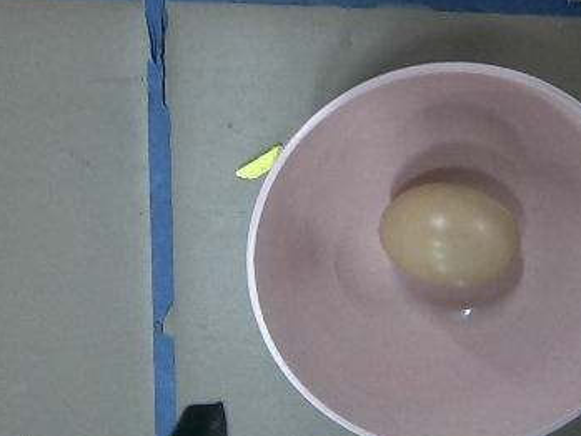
For a person standing where the camera is and facing the same way, which hand, right or left, is farther from the egg @ 453,237?
Answer:
left
Say the pink bowl @ 428,375 is blown leftward. Does it drift toward the edge or the middle of the image?
Answer:
the middle
